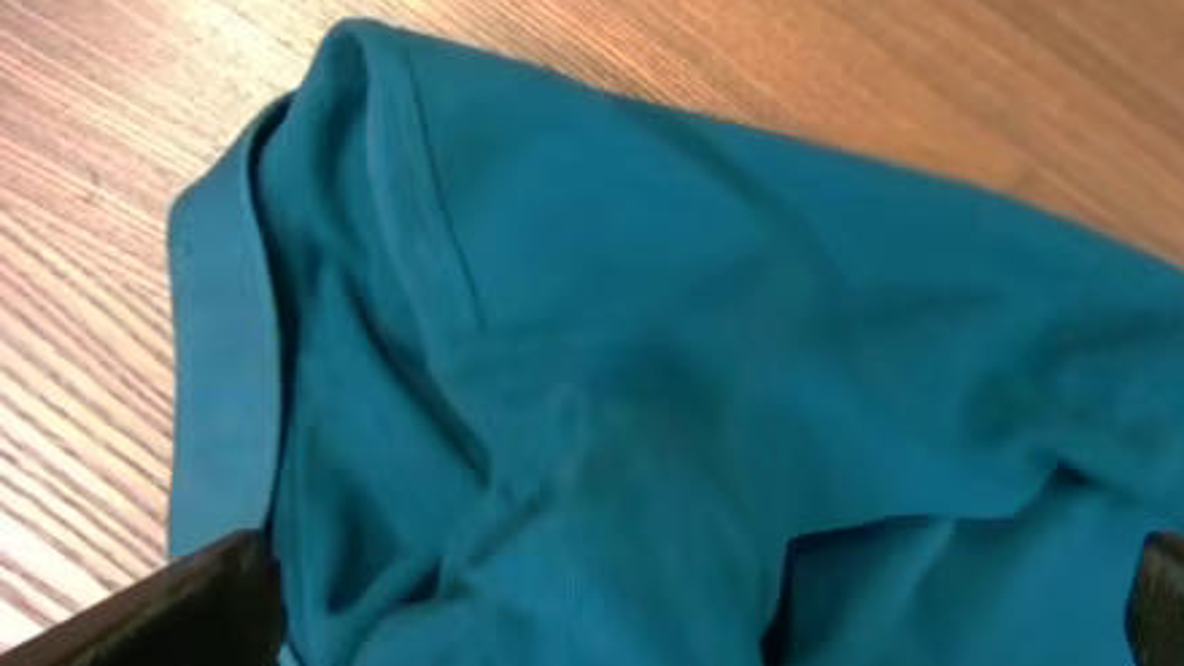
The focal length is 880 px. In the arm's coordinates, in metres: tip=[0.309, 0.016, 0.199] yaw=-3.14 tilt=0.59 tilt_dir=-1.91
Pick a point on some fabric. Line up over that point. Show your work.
Fabric: at (864, 384)
Spot straight below the gripper: (574, 422)
Offset right in the image ≈ 0.100 m
Offset up in the image ≈ 0.014 m
Image right, in the arm's axes = (cos(yaw), sin(yaw)) = (cos(-3.14), sin(-3.14)) = (-1.000, -0.002)
Image up, in the arm's axes = (-sin(yaw), cos(yaw)) = (0.002, -1.000)
Move = offset right · image right + offset up · image up = 0.100 · (-1.000, -0.002) + 0.014 · (0.002, -1.000) = (-0.100, -0.014) m
New position = tip + move = (0.309, 0.016) + (-0.100, -0.014) = (0.209, 0.002) m
Distance to move = √((-0.100)² + (-0.014)²) = 0.101 m
Already lined up (within 0.02 m)? 0.101 ≥ 0.02, so no
